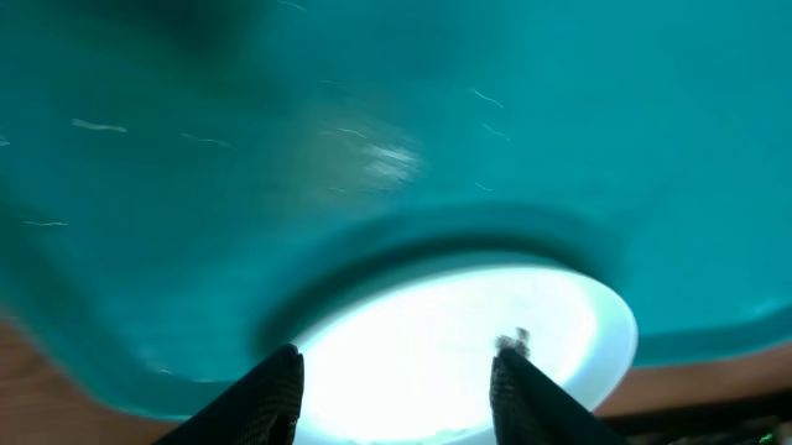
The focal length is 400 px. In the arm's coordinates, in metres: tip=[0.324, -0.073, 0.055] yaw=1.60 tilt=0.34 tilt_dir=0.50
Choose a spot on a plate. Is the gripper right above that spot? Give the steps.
Plate: at (458, 346)
Spot straight below the gripper: (368, 204)
Offset right in the picture ≈ 0.040 m
Offset up in the picture ≈ -0.092 m
Picture right, in the arm's axes = (cos(yaw), sin(yaw)) = (cos(1.60), sin(1.60)) = (-0.029, 1.000)
Picture up, in the arm's axes = (-sin(yaw), cos(yaw)) = (-1.000, -0.029)
Move = offset right × picture right + offset up × picture up = 0.040 × (-0.029, 1.000) + (-0.092) × (-1.000, -0.029) = (0.091, 0.043) m
New position = tip + move = (0.324, -0.073) + (0.091, 0.043) = (0.415, -0.030) m
Length of the move = √(0.091² + 0.043²) = 0.101 m
Lined up (within 0.02 m)? 0.101 ≥ 0.02, so no
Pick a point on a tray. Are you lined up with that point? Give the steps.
Tray: at (373, 113)
Spot straight below the gripper: (368, 204)
Offset right in the picture ≈ 0.003 m
Offset up in the picture ≈ 0.034 m
Picture right, in the arm's axes = (cos(yaw), sin(yaw)) = (cos(1.60), sin(1.60)) = (-0.029, 1.000)
Picture up, in the arm's axes = (-sin(yaw), cos(yaw)) = (-1.000, -0.029)
Move = offset right × picture right + offset up × picture up = 0.003 × (-0.029, 1.000) + 0.034 × (-1.000, -0.029) = (-0.034, 0.002) m
New position = tip + move = (0.324, -0.073) + (-0.034, 0.002) = (0.290, -0.071) m
Length of the move = √((-0.034)² + 0.002²) = 0.034 m
Lined up (within 0.02 m)? 0.034 ≥ 0.02, so no
